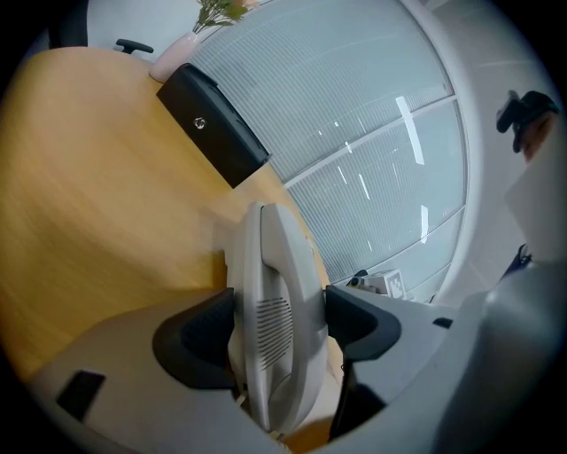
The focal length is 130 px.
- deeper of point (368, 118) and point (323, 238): point (323, 238)
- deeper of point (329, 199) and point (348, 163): point (329, 199)
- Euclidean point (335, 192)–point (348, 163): 198 mm
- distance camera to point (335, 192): 808 mm
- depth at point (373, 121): 570 mm
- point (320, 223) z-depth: 918 mm
